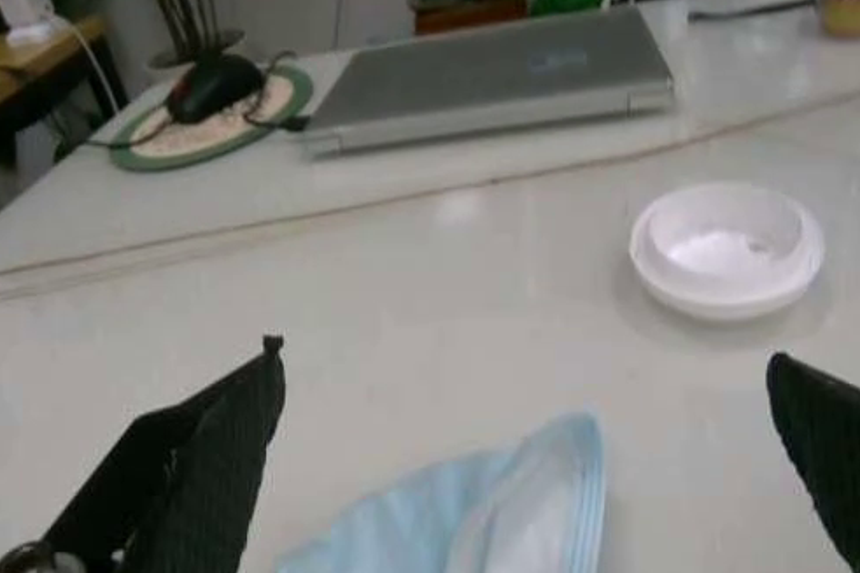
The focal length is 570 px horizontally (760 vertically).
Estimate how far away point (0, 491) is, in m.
0.29
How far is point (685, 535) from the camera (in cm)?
21.3
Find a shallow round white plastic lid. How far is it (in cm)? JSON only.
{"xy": [726, 251], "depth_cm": 31.8}
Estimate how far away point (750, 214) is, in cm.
32.7
